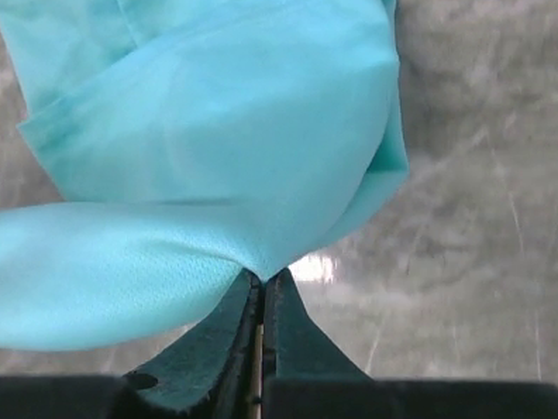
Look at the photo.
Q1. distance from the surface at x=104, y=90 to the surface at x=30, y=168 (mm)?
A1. 83 millimetres.

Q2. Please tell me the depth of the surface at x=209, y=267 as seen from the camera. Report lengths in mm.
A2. 151 millimetres.

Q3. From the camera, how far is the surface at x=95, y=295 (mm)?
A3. 171 millimetres.

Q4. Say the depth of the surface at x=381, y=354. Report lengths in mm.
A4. 321 millimetres.

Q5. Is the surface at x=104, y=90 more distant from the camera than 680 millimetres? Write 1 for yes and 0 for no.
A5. 0

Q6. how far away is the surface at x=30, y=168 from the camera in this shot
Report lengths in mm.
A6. 366 millimetres.

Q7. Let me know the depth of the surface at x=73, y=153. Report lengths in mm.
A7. 341 millimetres.

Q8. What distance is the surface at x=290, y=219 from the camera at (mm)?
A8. 146 millimetres.

